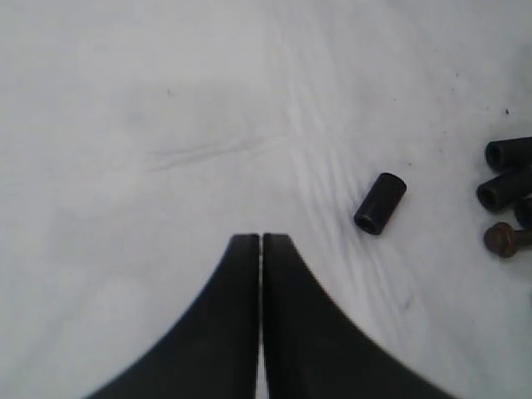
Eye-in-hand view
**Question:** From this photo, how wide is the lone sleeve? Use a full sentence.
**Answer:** The span of the lone sleeve from edge to edge is 1.7cm.

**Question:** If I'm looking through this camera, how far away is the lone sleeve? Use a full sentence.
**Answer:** The camera sees the lone sleeve at a depth of 28.5cm.

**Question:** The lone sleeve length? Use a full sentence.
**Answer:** The estimated length of the lone sleeve is 3.7cm.

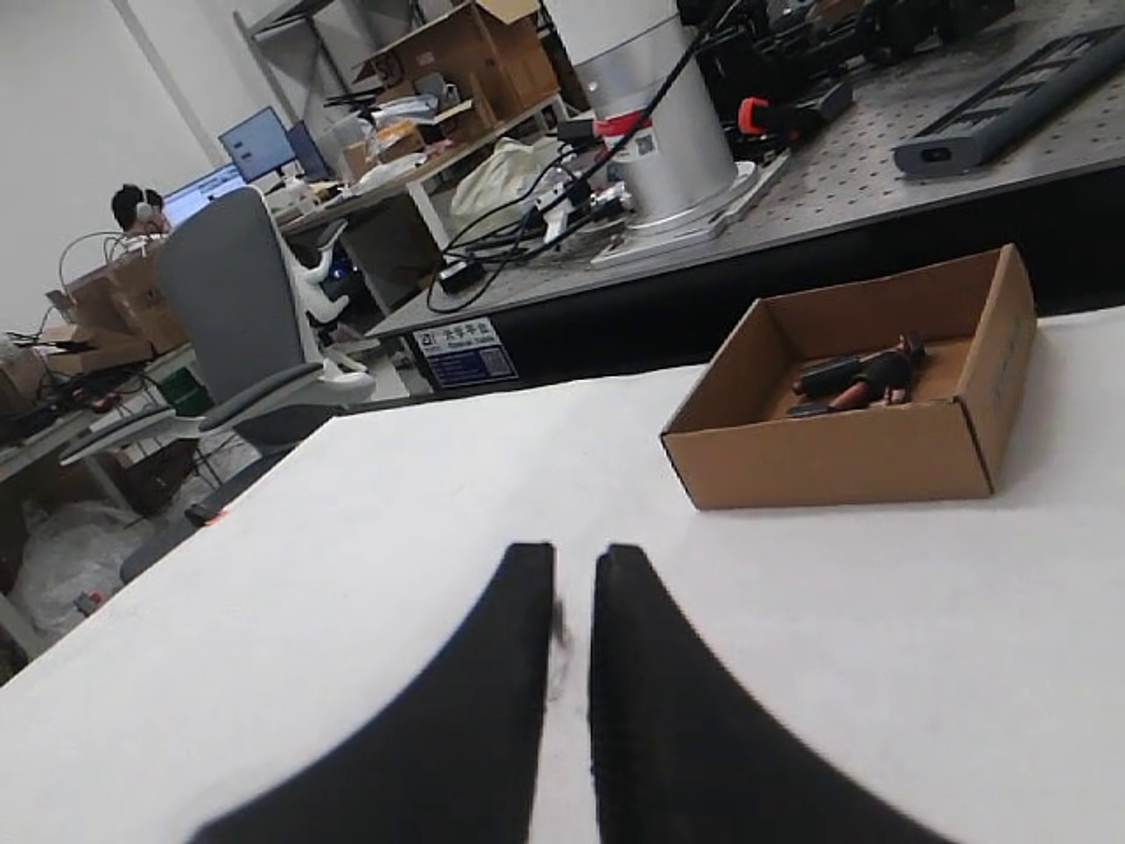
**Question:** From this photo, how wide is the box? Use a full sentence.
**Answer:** The span of the box from edge to edge is 18.5cm.

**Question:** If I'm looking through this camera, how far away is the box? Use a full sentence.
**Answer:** The camera sees the box at a depth of 39.8cm.

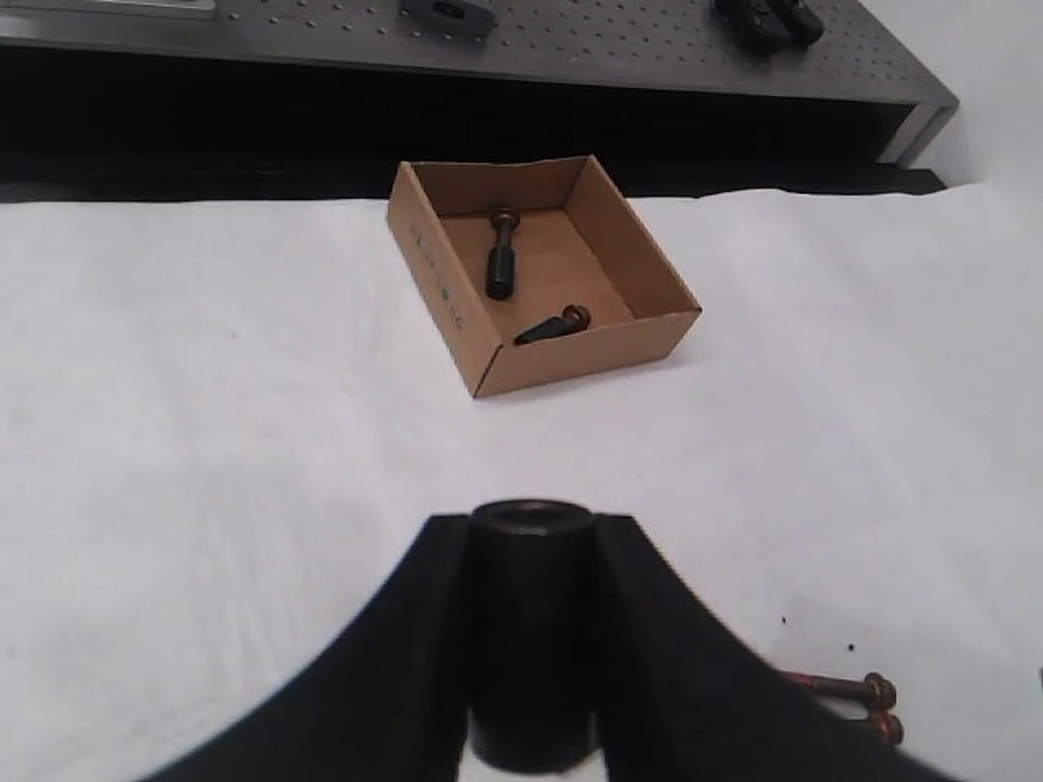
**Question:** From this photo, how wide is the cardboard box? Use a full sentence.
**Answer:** The span of the cardboard box from edge to edge is 15.8cm.

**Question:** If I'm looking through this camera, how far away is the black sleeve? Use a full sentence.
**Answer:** The camera sees the black sleeve at a depth of 10.6cm.

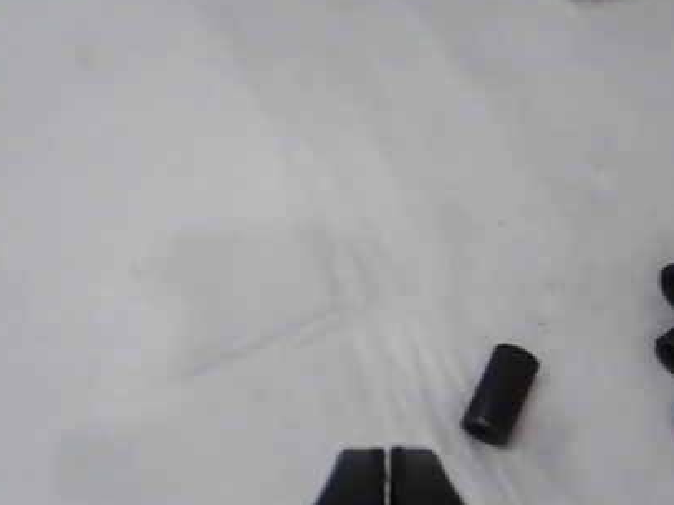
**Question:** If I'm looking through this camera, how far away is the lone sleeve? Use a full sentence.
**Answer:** The camera sees the lone sleeve at a depth of 28.4cm.

